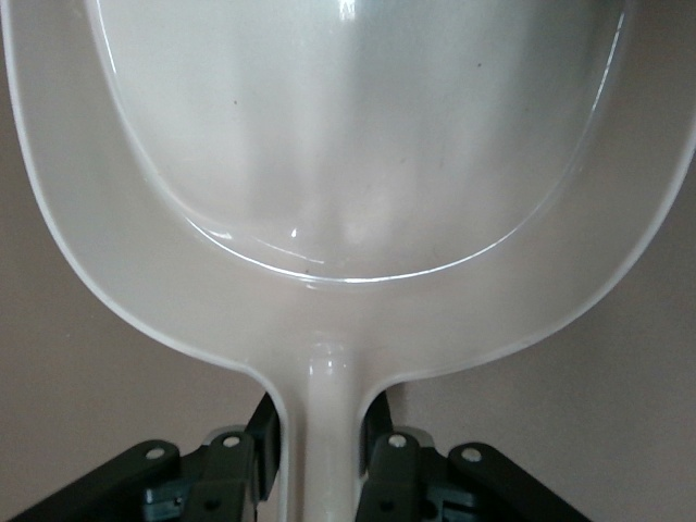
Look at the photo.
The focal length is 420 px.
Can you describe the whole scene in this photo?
A glossy, pale object with a wide rounded body and a narrow handle-like stem fills most of the view. Two black gripper fingers sit on either side of the stem at the bottom. The background is a plain, dull greyish-brown surface.
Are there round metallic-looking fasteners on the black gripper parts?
Yes, several round fasteners are visible on them.
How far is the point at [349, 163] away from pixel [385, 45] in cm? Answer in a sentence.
As the crow flies, the point at [349, 163] to pixel [385, 45] is 4.9 centimeters.
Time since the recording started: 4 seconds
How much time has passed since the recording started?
4 seconds
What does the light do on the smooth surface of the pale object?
It makes bright, shiny highlights and soft streaky reflections.
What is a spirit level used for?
It is used to check whether a surface is perfectly horizontal or vertical.
